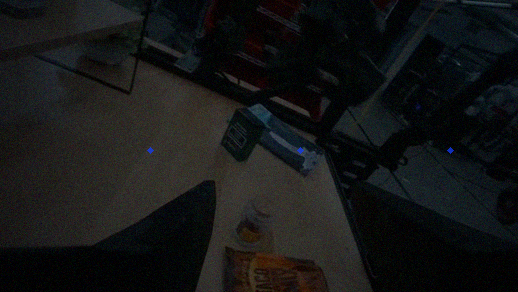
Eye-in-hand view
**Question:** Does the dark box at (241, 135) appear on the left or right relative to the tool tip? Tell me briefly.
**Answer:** Left, I think.

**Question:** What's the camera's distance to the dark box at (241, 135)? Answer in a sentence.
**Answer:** I'd say 0.469 meters.

